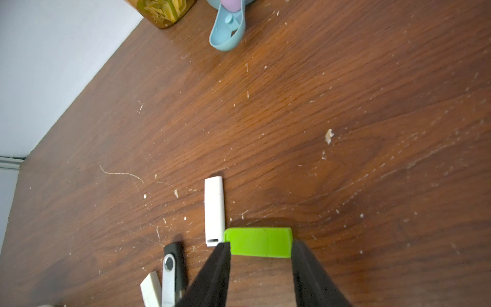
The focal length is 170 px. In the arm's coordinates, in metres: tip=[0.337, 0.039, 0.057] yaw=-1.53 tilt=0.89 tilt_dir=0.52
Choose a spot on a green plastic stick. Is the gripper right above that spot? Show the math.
Green plastic stick: pixel (253, 241)
Spot straight below the gripper: (278, 243)
Gap right in the picture ≈ -0.020 m
Gap up in the picture ≈ 0.000 m
Picture right, in the arm's axes = (cos(yaw), sin(yaw)) = (cos(-1.53), sin(-1.53)) = (0.041, -0.999)
Picture up, in the arm's axes = (-sin(yaw), cos(yaw)) = (0.999, 0.041)
Move = gap right × picture right + gap up × picture up = -0.020 × (0.041, -0.999) + 0.000 × (0.999, 0.041) = (-0.001, 0.020) m
Goal = tip + move = (0.337, 0.039) + (-0.001, 0.020) = (0.336, 0.059) m
Distance to move = √((-0.001)² + 0.020²) = 0.02002 m
Lined up (within 0.02 m)? 0.02002 ≥ 0.02, so no
